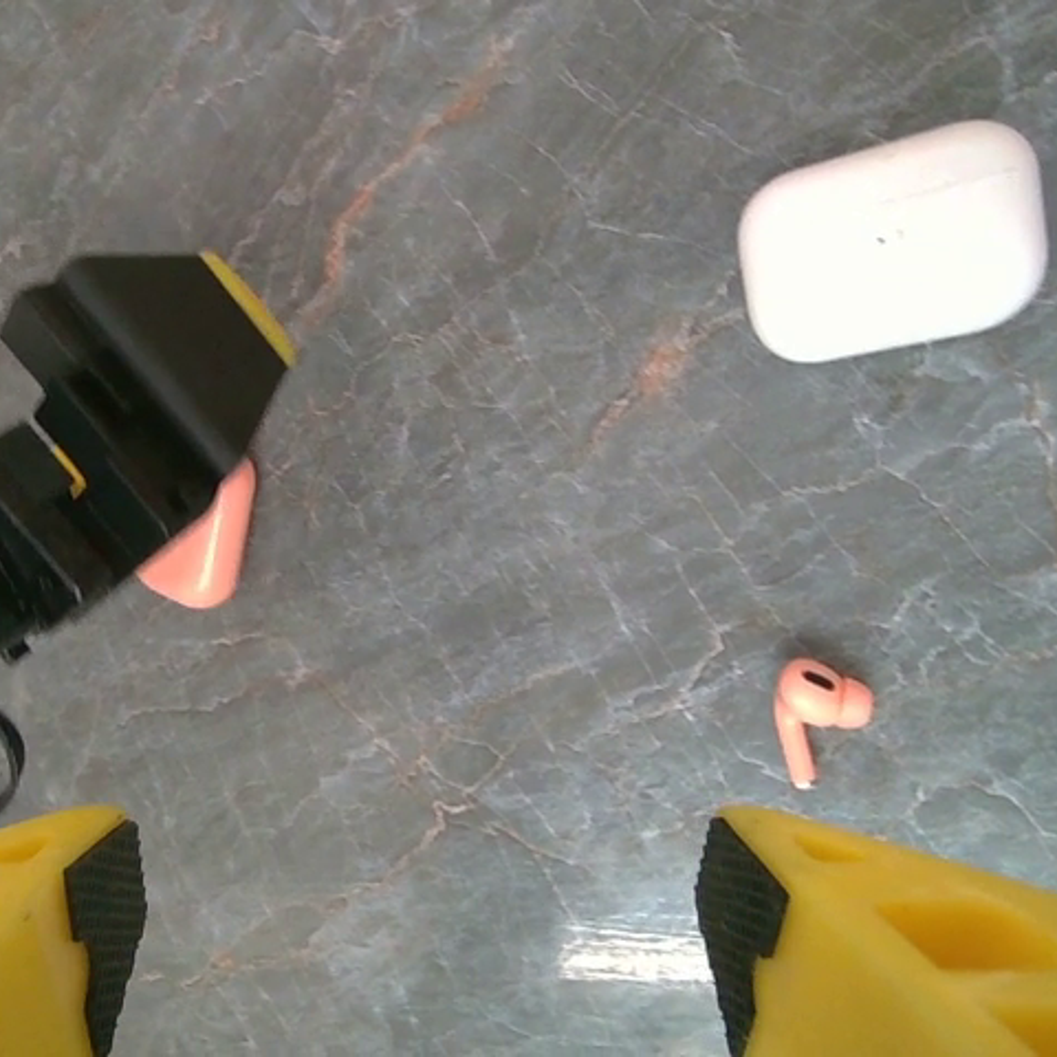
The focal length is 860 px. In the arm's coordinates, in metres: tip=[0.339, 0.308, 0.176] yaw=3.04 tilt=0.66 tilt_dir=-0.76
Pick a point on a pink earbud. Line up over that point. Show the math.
Pink earbud: at (815, 694)
Going straight down, the gripper lands at: (732, 620)
Error right in the image ≈ 0.022 m
Error up in the image ≈ -0.014 m
Image right, in the arm's axes = (cos(yaw), sin(yaw)) = (cos(3.04), sin(3.04)) = (-0.995, 0.101)
Image up, in the arm's axes = (-sin(yaw), cos(yaw)) = (-0.101, -0.995)
Move = error right × image right + error up × image up = 0.022 × (-0.995, 0.101) + (-0.014) × (-0.101, -0.995) = (-0.020, 0.016) m
Target = tip + move = (0.339, 0.308) + (-0.020, 0.016) = (0.319, 0.324) m
Length of the move = √((-0.020)² + 0.016²) = 0.026 m
Lined up to begin with (within 0.02 m)? 0.026 ≥ 0.02, so no
